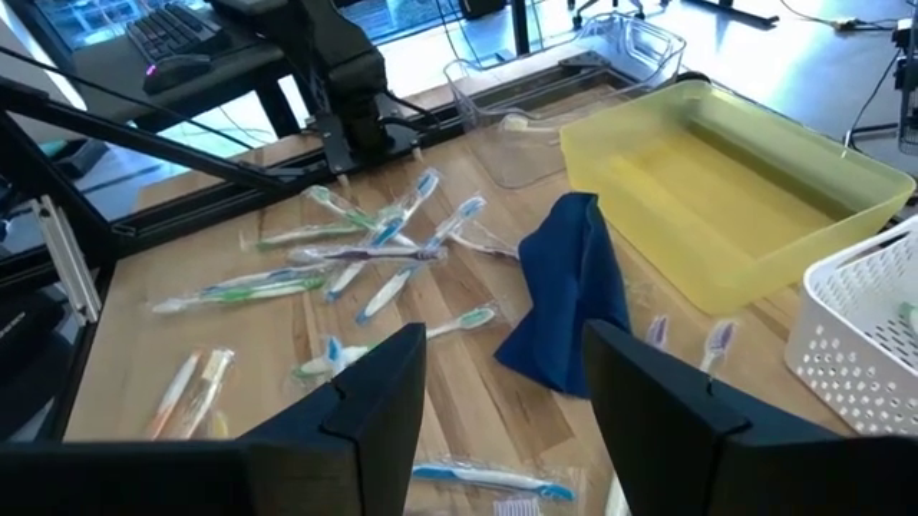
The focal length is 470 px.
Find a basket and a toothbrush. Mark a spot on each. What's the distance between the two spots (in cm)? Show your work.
Basket: pixel (852, 346), depth ≈ 26.7 cm
Toothbrush: pixel (425, 472), depth ≈ 32.6 cm
Gap across the image ≈ 27.2 cm
Depth gap = 32.6 - 26.7 = 5.9 cm
Straight-line distance = √(gap across the image² + depth gap²) = √(27.2² + 5.9²) = 27.8 cm
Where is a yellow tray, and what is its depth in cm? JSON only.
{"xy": [737, 195], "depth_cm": 47.5}
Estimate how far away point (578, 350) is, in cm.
37.1
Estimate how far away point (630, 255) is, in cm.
44.5
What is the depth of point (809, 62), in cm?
224.1
